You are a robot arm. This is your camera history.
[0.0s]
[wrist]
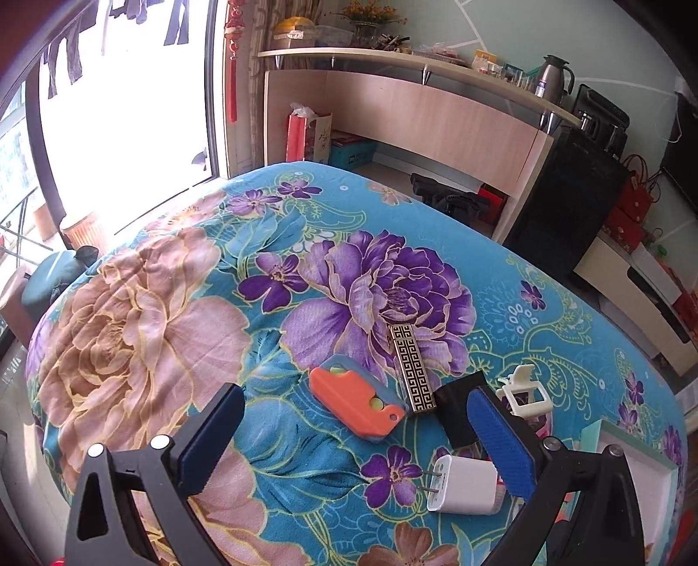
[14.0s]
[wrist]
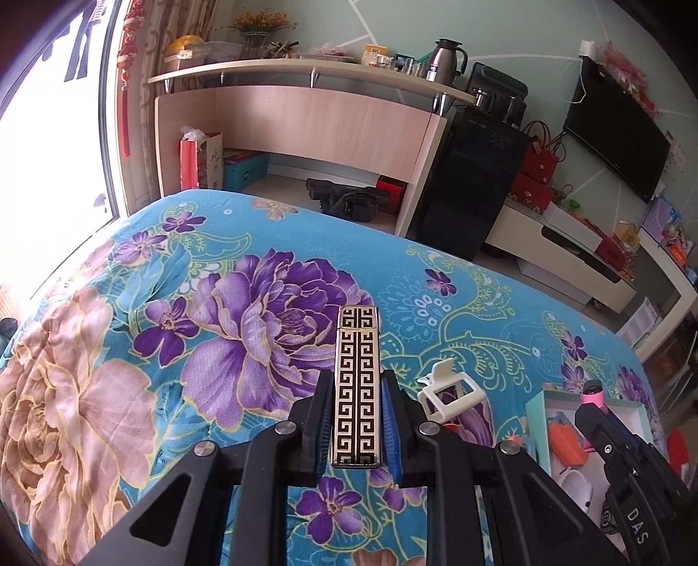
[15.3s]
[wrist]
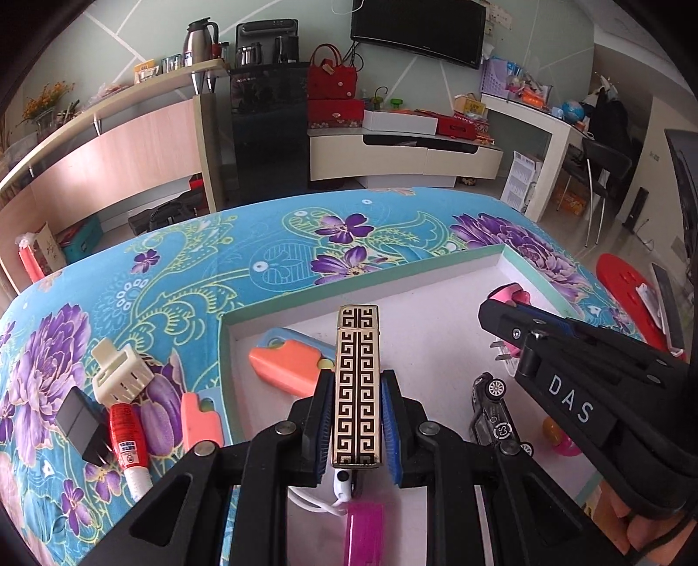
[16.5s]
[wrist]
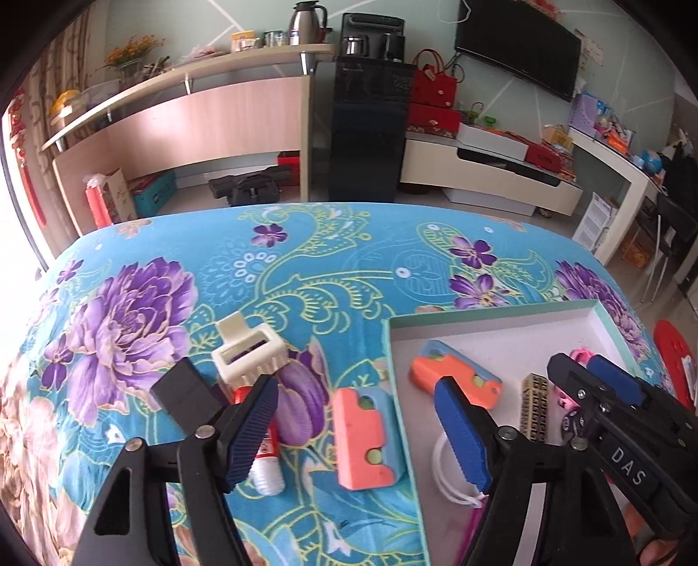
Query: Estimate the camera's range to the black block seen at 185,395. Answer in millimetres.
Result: That's 149 millimetres.
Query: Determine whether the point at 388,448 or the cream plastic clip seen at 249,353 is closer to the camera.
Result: That would be the point at 388,448.
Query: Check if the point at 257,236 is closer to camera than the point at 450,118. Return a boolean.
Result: True
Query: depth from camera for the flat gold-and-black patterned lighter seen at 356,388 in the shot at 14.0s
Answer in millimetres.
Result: The depth is 113 millimetres.
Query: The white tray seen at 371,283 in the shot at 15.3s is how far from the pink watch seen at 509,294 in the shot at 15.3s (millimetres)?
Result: roughly 109 millimetres
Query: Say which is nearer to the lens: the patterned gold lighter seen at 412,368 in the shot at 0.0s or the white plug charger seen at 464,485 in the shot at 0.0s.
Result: the white plug charger
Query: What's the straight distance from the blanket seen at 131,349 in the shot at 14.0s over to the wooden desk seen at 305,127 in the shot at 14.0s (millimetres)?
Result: Estimated: 1358 millimetres.
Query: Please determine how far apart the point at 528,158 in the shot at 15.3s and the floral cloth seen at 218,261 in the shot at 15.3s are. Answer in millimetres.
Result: Just about 1765 millimetres.
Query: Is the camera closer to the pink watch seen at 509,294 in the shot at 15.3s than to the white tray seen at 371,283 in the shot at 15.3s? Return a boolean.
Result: True
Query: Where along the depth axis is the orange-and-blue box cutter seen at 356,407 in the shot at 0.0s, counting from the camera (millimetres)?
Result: Roughly 169 millimetres from the viewpoint.
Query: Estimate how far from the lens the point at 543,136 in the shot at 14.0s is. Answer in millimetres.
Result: The camera is 967 millimetres from the point at 543,136 in the shot at 14.0s.
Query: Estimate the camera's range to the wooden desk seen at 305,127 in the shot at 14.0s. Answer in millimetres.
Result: Depth: 1132 millimetres.
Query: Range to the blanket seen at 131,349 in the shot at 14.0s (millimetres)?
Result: Somewhere near 175 millimetres.
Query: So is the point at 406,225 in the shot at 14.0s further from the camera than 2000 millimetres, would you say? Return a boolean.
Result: False
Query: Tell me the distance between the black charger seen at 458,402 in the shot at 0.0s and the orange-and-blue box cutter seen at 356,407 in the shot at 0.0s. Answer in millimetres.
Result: Roughly 75 millimetres in a straight line.
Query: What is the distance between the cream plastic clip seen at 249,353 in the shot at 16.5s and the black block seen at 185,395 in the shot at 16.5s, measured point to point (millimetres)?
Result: Looks like 56 millimetres.
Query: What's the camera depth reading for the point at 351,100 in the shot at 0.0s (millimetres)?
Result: Close to 1193 millimetres.
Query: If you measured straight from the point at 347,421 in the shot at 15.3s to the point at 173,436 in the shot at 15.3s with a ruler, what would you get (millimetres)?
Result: Roughly 136 millimetres in a straight line.
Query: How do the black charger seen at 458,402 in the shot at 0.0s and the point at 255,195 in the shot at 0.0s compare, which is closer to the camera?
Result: That's the black charger seen at 458,402 in the shot at 0.0s.
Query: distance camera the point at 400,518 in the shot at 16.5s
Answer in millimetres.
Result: Close to 129 millimetres.
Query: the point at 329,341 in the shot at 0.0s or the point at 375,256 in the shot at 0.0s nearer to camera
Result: The closer one is the point at 329,341 in the shot at 0.0s.
